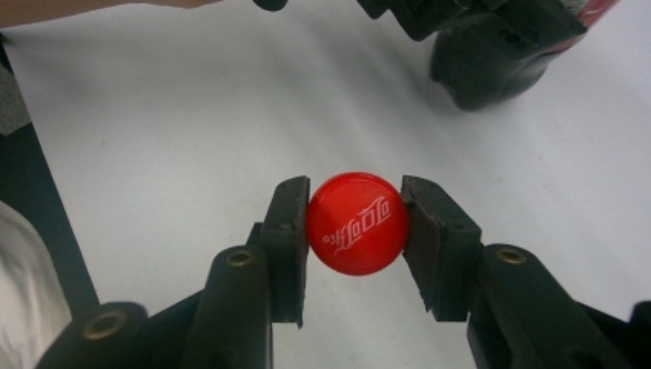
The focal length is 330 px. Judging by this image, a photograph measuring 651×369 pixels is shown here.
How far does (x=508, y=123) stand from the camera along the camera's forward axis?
201mm

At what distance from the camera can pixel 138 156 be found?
0.21 meters

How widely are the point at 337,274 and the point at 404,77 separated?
12.9 cm

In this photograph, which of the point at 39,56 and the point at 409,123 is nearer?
the point at 409,123

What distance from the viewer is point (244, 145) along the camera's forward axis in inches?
8.24

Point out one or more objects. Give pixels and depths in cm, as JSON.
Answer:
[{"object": "red screw cap", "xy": [355, 223], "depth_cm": 8.9}]

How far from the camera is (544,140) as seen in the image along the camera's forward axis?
0.20 meters

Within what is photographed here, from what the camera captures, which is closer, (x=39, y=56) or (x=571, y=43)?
(x=571, y=43)

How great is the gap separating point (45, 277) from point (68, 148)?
0.09 m

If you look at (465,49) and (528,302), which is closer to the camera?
(528,302)

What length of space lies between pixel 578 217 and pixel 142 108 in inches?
10.82

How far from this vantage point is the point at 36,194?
25.7 centimetres

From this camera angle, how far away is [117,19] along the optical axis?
0.24 m

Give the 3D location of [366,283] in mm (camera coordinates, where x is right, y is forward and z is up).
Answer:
(23, 186, -55)

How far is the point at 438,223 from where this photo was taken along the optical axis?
75mm

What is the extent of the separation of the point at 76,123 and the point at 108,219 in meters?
0.07

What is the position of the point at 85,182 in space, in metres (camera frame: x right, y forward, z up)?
(-0.152, 0.211, 0.001)

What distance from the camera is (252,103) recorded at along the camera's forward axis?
0.706ft
